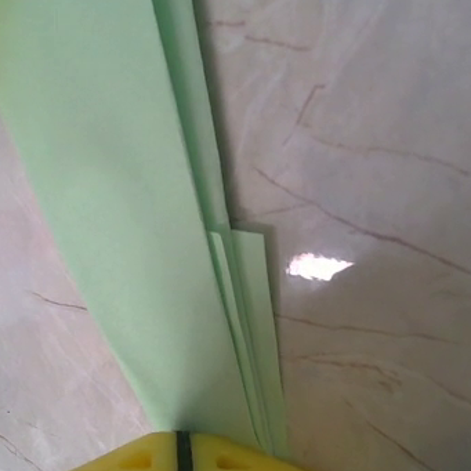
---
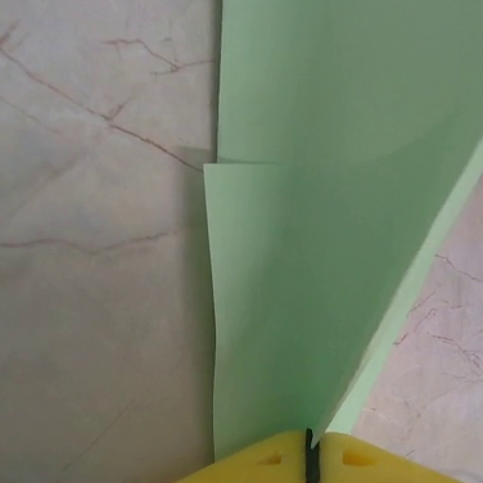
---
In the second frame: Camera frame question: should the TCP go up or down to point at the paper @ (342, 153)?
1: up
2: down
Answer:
1
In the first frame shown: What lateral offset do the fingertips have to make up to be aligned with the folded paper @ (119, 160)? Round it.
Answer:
left: 1 cm
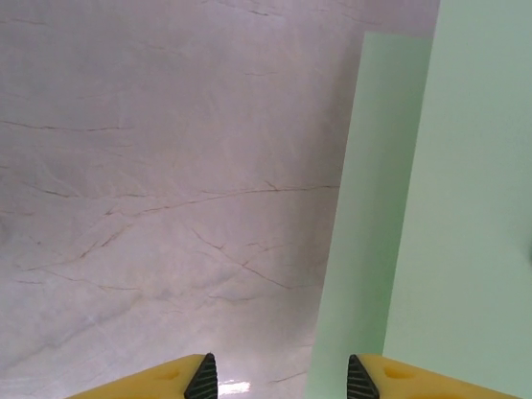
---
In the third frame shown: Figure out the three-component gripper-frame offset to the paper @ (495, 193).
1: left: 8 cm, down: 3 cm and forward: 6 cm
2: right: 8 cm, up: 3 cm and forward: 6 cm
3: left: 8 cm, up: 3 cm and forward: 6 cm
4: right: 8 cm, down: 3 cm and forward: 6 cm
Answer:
2
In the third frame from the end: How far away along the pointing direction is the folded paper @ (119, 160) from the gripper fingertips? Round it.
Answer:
1 cm
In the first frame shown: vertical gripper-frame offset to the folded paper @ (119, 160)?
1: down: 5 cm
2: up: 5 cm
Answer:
2
